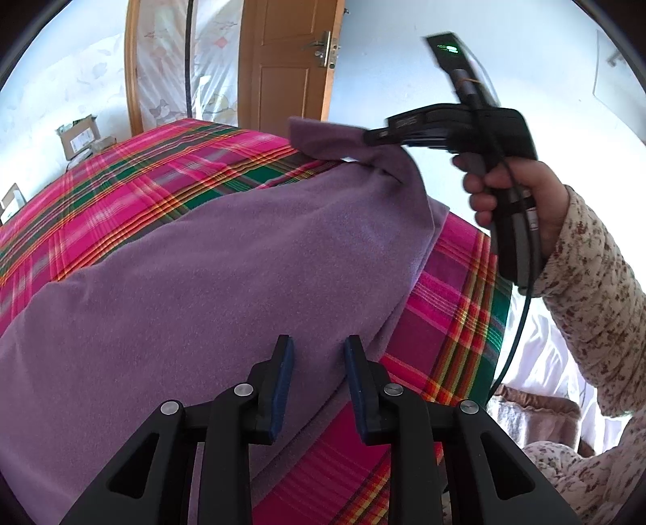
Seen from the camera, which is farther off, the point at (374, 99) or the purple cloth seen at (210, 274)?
point at (374, 99)
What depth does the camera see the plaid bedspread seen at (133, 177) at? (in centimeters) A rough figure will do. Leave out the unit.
26
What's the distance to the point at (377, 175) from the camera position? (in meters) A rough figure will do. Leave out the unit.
0.25
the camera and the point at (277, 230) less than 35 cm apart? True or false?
True.
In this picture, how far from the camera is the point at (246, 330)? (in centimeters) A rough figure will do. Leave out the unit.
13
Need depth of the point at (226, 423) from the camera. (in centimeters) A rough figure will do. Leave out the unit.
6
